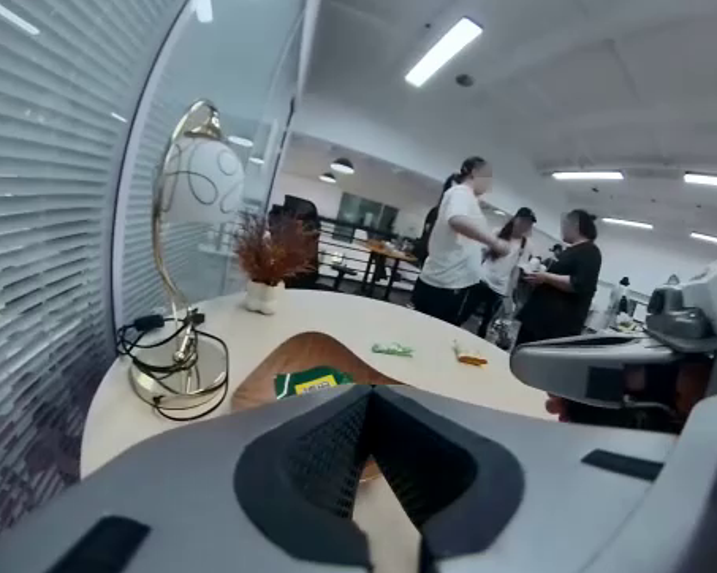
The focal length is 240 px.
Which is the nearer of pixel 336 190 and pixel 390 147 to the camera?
pixel 390 147

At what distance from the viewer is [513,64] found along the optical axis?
1.765 metres

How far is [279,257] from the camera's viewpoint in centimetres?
57.9

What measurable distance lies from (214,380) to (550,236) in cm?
600.6

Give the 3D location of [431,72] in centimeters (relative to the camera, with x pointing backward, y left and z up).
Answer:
(-187.3, -74.6, 223.0)

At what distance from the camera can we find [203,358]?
361 millimetres

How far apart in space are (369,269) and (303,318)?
2.940 meters

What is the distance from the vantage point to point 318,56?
93.92 inches

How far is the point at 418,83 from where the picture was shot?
2119mm

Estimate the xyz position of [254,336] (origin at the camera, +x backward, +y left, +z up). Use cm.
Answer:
(-49.5, 22.6, -11.0)

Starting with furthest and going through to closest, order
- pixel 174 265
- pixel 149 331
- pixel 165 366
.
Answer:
pixel 174 265
pixel 149 331
pixel 165 366

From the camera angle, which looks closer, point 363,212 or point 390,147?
point 390,147

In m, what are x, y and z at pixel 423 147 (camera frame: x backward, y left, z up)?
(-3.254, -0.995, 2.135)

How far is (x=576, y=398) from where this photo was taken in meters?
0.098

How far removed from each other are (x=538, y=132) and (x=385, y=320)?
4.256 meters

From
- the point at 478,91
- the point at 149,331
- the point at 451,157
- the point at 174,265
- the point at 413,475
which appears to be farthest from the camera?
the point at 451,157

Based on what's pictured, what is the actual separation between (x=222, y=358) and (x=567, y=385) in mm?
446

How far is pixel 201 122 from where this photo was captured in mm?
259

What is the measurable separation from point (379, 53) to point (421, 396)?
144.20 inches

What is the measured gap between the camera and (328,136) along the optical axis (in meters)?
2.992

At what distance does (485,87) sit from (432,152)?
1228mm

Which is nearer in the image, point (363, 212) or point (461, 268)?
point (461, 268)

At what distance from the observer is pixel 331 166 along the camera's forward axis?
11.577 ft
